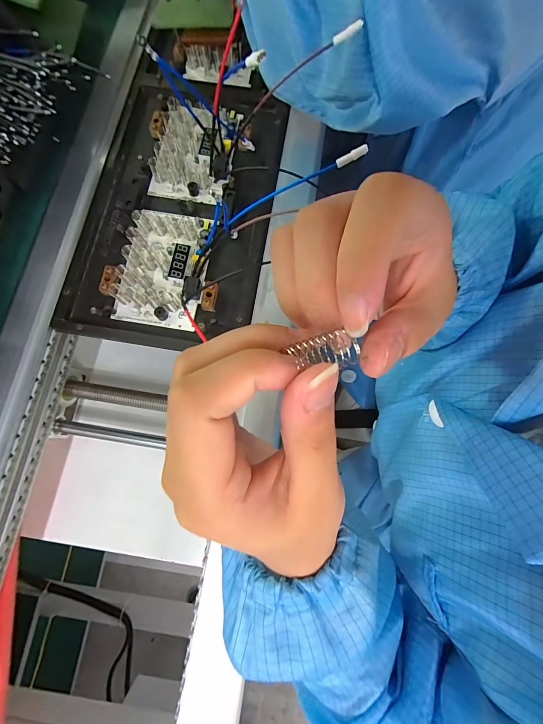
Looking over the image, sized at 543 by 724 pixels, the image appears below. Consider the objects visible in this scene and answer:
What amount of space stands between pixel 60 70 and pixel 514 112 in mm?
509

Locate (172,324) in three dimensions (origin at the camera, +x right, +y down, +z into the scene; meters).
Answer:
(-0.108, -0.041, 0.336)

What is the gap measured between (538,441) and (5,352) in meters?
0.453

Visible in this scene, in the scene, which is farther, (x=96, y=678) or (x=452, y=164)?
(x=96, y=678)

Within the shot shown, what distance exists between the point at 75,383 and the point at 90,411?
0.051 metres

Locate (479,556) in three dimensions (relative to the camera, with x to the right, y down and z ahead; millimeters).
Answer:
(118, 111, 176)

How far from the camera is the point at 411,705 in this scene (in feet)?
0.599

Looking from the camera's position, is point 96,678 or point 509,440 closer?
point 509,440

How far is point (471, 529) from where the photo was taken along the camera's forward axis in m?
0.184

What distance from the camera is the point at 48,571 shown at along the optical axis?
678mm

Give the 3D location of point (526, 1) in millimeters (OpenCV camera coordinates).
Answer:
(213, -301, 258)

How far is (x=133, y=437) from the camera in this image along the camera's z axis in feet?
1.248

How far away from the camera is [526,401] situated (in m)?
0.162

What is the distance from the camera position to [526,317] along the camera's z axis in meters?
0.185

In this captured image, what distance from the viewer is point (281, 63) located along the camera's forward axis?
32.0 cm

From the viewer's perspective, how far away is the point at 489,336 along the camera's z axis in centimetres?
20.3

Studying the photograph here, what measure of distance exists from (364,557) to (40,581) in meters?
0.826

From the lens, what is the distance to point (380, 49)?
0.249 metres

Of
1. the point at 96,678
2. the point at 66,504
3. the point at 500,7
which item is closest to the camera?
the point at 500,7

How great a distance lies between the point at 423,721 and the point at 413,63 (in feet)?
1.543

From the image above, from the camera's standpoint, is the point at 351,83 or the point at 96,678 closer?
the point at 351,83

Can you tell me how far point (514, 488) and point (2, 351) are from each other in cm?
44.0

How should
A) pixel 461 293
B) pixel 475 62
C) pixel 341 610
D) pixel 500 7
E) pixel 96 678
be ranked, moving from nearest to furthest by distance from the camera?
pixel 341 610
pixel 461 293
pixel 500 7
pixel 475 62
pixel 96 678
